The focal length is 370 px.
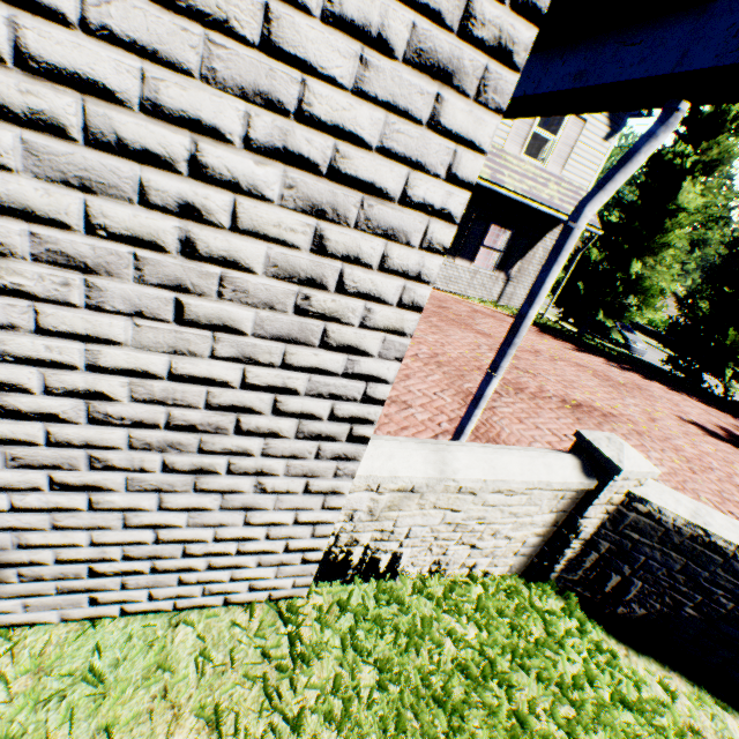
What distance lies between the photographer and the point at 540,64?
2.53 m

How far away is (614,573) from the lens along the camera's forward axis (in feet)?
10.2

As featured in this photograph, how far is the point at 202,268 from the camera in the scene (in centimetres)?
120

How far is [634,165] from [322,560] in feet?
9.71

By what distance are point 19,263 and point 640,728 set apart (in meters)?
4.35

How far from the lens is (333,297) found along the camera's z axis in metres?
1.37

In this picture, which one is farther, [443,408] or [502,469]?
[443,408]

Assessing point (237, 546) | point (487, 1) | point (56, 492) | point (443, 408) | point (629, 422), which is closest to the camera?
point (487, 1)

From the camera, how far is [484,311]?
38.5ft

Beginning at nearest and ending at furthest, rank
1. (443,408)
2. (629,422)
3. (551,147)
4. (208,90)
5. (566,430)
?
(208,90), (443,408), (566,430), (629,422), (551,147)

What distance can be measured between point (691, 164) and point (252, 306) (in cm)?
2182

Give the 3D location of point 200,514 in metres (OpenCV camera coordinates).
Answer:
(-0.80, 0.68, 1.74)

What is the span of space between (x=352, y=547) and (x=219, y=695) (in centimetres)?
98

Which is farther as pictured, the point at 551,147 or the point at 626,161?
the point at 551,147

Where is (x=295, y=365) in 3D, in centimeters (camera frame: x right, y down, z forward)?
(-30, -2, 147)

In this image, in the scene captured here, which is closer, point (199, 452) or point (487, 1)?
point (487, 1)

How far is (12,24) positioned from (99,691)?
2.57 metres

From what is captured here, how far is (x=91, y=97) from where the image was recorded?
925 millimetres

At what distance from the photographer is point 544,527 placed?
9.77 feet

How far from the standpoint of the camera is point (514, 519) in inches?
109

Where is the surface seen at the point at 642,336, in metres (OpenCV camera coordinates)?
(23.23, -2.80, 31.44)

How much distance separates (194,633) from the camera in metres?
2.09

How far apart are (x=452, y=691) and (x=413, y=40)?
3178mm
